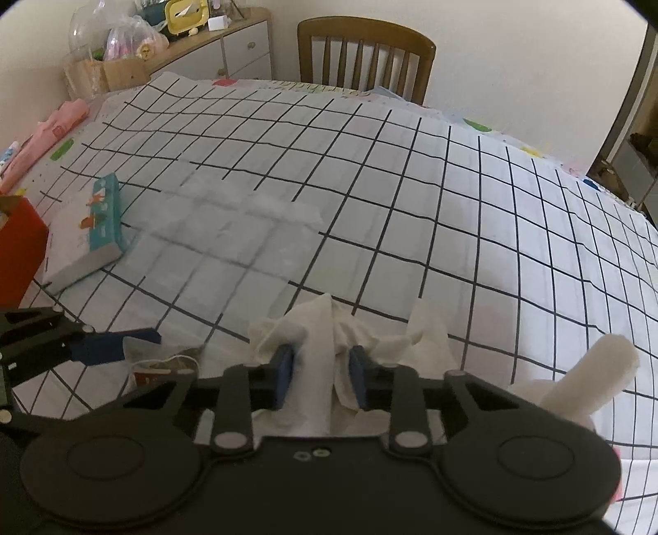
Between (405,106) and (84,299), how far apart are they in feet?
1.355

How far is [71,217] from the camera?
8.34 inches

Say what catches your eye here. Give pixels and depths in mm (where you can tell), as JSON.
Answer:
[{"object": "white plush toy", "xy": [592, 379]}, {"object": "wooden chair", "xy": [371, 29], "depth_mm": 660}, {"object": "crumpled white tissue", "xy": [321, 329], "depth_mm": 150}]

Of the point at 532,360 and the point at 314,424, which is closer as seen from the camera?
the point at 314,424

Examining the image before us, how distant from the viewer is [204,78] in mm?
620

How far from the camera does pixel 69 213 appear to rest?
0.215 m

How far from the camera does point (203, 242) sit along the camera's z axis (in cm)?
22.0

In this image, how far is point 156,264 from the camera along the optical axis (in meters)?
0.209

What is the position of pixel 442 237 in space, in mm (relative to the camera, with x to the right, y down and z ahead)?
(93, -34, 224)

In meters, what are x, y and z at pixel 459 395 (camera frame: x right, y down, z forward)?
(0.037, 0.031, 0.072)

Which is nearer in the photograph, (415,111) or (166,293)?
(166,293)

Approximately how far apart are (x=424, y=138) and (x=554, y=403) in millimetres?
297

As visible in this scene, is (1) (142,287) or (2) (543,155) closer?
(1) (142,287)

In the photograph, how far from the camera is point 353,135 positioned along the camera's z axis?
298mm

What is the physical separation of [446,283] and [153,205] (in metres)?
0.255

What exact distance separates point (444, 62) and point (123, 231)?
1013 mm

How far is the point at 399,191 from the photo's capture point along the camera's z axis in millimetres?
251

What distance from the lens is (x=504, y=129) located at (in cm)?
84.9
